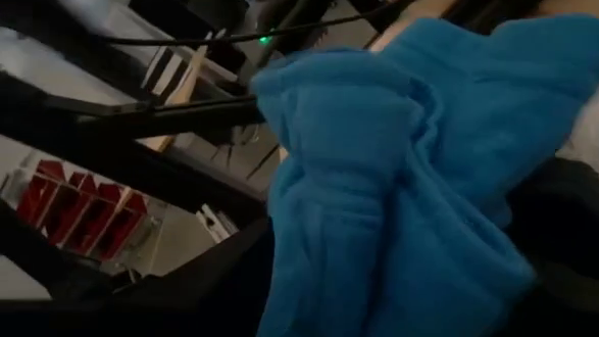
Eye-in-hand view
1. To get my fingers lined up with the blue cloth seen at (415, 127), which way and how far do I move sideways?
14 millimeters right
